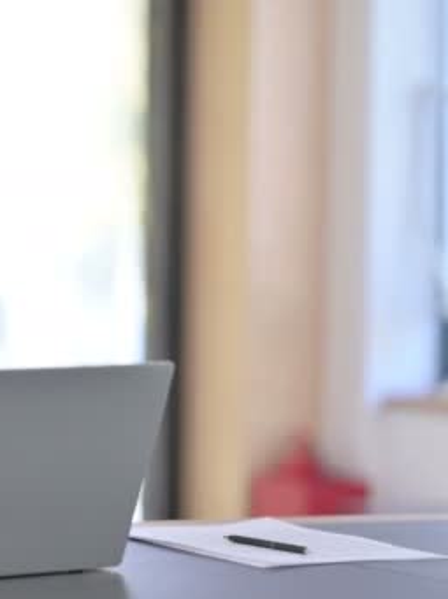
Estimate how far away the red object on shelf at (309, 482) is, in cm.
774.4
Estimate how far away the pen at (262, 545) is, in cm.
434.9
